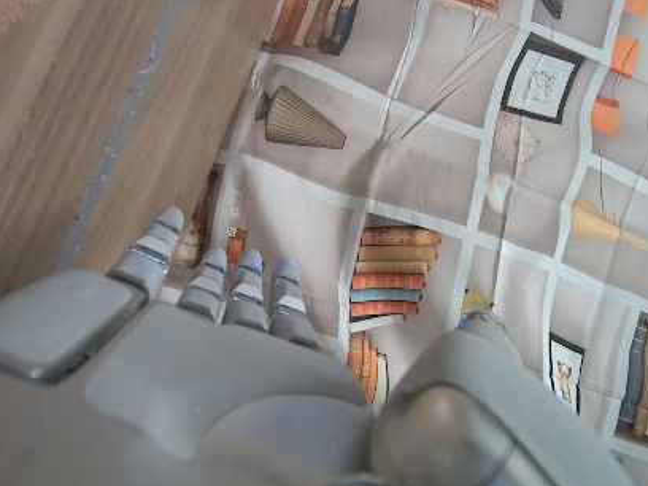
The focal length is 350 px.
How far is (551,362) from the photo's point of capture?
0.53 meters

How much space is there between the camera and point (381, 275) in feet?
1.70

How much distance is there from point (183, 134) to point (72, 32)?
0.597 feet

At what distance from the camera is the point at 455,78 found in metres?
0.56

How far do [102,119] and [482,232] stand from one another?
479 millimetres

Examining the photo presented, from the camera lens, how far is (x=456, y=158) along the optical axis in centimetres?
53.7

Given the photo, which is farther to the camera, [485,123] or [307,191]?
[485,123]

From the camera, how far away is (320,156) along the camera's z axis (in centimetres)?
51.2

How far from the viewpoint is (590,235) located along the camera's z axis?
1.862 ft

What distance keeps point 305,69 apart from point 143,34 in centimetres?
33.5

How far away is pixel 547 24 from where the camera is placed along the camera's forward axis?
581mm

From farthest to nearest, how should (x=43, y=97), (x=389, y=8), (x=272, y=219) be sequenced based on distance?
(x=389, y=8) → (x=272, y=219) → (x=43, y=97)

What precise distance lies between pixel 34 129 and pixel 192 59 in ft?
0.56

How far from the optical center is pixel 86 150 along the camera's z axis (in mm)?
181

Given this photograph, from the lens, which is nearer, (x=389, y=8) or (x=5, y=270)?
(x=5, y=270)

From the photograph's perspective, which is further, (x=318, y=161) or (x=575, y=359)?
(x=575, y=359)

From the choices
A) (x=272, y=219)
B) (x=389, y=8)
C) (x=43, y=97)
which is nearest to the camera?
(x=43, y=97)

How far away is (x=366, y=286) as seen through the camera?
1.703 feet

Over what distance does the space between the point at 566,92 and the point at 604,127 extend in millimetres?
73

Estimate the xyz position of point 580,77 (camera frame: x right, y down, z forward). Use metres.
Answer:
(0.384, -0.233, 0.589)

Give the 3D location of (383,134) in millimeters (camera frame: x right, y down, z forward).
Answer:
(83, -147, 533)

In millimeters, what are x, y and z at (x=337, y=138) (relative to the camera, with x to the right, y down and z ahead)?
(16, -139, 519)

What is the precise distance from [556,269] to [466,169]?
7.20 inches
